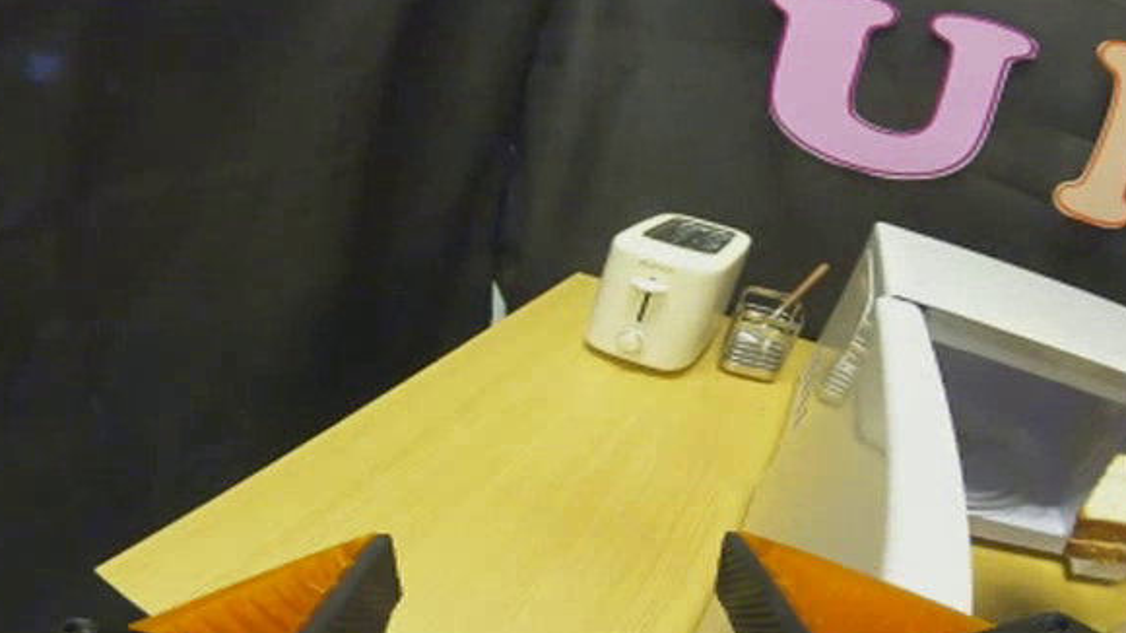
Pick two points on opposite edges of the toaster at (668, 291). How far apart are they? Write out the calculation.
Physical size ≈ 13.9 cm
Edge pixels: (603, 269), (725, 310)
Apparent size = √((725 - 603)² + (310 - 269)²) = 129 px
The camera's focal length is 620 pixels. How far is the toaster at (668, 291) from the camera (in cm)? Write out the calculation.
Depth = focal length × physical size / apparent size = 620 × 13.9 / 129 = 66.8 cm
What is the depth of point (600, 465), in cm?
51.2
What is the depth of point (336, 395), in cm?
76.6
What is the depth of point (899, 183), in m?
0.642
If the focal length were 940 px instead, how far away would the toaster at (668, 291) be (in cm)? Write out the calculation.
Depth = focal length × physical size / apparent size = 940 × 13.9 / 129 = 101.3 cm
